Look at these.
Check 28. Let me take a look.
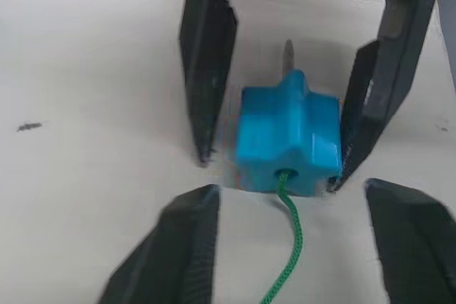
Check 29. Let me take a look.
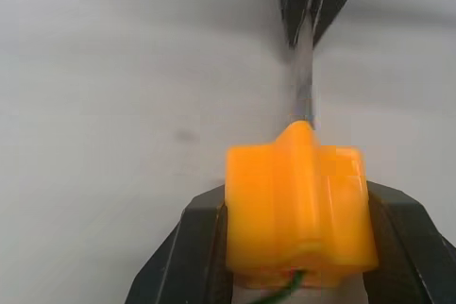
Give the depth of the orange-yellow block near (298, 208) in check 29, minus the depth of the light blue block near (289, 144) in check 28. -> -3.2cm
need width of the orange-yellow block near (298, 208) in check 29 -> about 3.1cm
